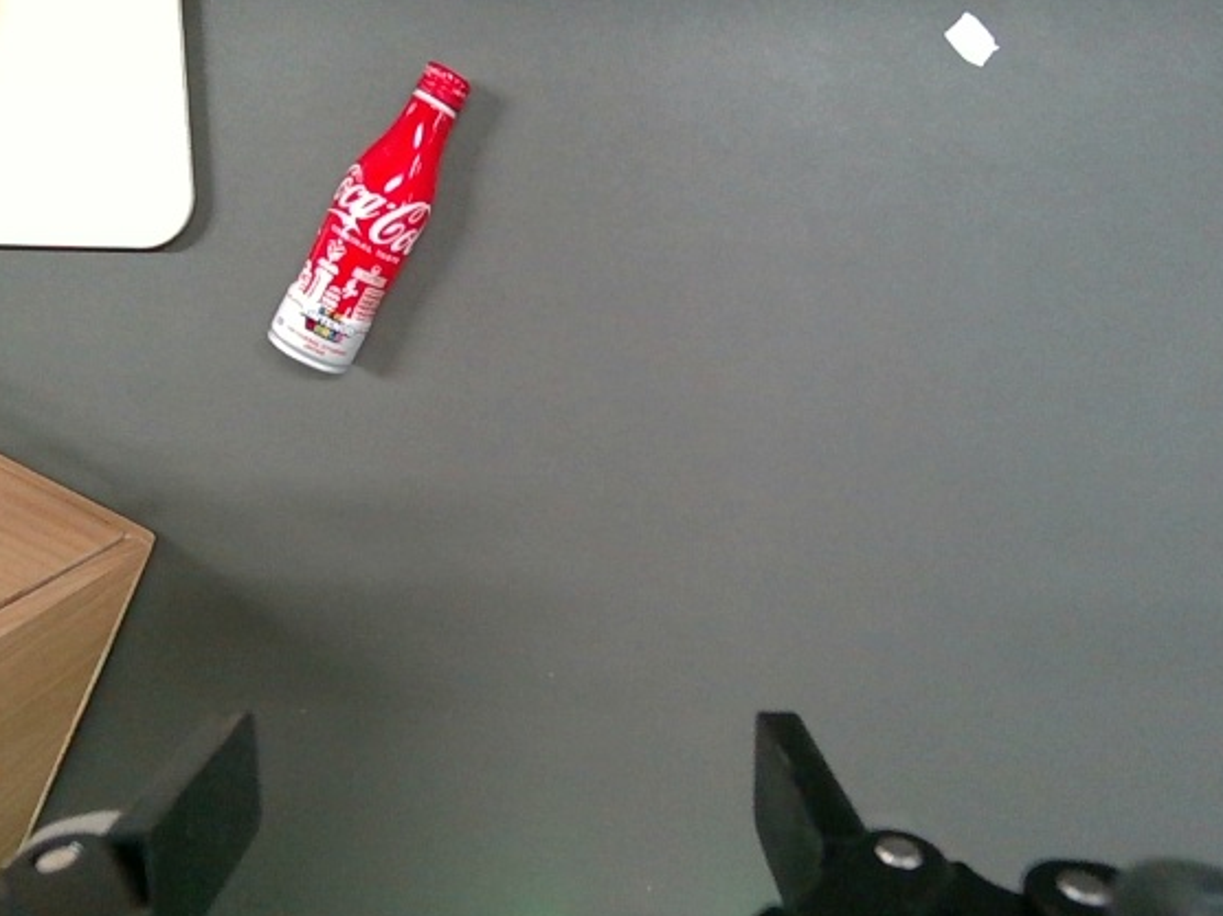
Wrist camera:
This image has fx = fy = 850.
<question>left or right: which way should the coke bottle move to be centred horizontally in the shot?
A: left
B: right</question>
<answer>B</answer>
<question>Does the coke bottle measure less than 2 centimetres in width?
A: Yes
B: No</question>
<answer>B</answer>
